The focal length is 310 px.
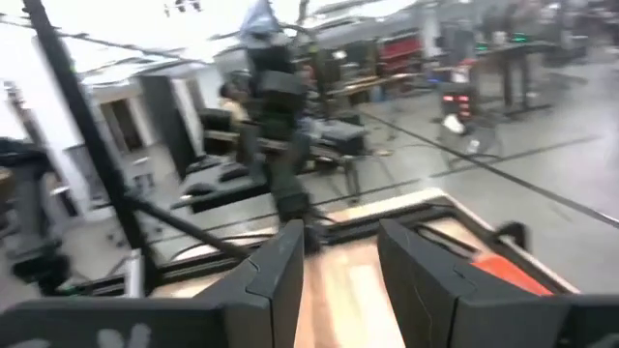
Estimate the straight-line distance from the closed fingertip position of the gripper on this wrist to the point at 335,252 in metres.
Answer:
0.620

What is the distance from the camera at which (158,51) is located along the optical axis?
4.621 m

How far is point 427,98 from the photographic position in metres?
4.876

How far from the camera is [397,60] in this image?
4.770 metres

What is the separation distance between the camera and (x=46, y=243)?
0.720 metres

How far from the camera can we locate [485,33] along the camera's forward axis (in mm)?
4533

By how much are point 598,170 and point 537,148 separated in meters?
0.729

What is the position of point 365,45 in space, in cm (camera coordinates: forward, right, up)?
(473.4, 83.1, 195.7)

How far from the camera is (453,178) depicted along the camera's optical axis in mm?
3041

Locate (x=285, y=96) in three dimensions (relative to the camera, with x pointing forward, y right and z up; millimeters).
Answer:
(393, -30, 99)

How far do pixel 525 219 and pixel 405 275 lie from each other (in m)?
2.516

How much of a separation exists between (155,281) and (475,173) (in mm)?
3020

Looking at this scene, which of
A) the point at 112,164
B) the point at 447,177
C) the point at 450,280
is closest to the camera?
the point at 450,280

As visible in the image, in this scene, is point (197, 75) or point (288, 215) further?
point (197, 75)

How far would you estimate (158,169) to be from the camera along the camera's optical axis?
4.429 m

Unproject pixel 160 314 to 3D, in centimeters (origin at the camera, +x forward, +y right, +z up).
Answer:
(3.6, -1.7, -1.6)

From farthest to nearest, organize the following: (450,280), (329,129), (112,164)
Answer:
(329,129), (112,164), (450,280)

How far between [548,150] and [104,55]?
18.516 feet

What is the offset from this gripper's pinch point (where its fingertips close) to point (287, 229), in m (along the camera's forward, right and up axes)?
(-0.013, -0.017, 0.002)

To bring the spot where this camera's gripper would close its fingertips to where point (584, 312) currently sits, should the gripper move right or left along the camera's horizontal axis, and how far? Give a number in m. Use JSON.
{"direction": "right", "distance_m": 0.021}

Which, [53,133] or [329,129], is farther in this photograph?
[53,133]

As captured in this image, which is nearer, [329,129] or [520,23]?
[329,129]

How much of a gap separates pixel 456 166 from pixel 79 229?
4504 millimetres

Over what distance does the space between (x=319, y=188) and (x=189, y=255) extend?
8.905ft

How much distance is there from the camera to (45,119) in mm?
3411

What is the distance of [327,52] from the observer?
481.0 centimetres

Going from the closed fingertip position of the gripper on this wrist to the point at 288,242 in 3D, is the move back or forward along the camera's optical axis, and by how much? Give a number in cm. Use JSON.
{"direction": "back", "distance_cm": 2.2}
